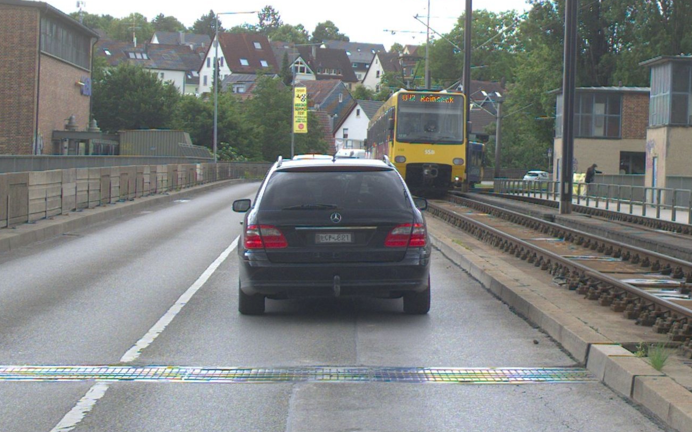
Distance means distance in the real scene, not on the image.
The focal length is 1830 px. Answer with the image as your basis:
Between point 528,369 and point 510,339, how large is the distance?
189 centimetres

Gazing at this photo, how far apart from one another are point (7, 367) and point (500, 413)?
3842 mm

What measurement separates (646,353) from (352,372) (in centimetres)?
212

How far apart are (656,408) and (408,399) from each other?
4.93 ft

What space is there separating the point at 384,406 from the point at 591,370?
2.53 meters

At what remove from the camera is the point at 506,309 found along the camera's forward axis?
17.8 metres

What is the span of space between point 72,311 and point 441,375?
18.1 ft

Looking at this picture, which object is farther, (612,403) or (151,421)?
(612,403)

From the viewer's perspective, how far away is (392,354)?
13.7 meters

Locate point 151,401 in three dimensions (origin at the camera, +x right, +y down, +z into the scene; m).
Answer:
(-1.15, 1.09, 10.86)

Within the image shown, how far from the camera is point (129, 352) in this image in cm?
1372

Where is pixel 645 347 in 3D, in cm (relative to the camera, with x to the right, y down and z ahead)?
(214, 93, 1306)

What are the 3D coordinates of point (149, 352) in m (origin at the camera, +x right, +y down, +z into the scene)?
(-1.45, 1.00, 13.61)

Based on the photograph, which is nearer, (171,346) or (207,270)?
(171,346)

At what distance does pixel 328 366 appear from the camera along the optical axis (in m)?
13.1

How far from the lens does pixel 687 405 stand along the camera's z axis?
9.84 m

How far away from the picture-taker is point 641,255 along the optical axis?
25.9m

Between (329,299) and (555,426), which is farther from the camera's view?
(329,299)

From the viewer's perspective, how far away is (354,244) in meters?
15.8

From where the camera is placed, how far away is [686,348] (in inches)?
544

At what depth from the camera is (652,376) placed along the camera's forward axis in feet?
36.5

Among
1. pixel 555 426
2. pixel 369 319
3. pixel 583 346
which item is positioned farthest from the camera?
pixel 369 319

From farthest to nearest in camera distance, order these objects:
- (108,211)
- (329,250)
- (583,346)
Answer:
(108,211) > (329,250) > (583,346)
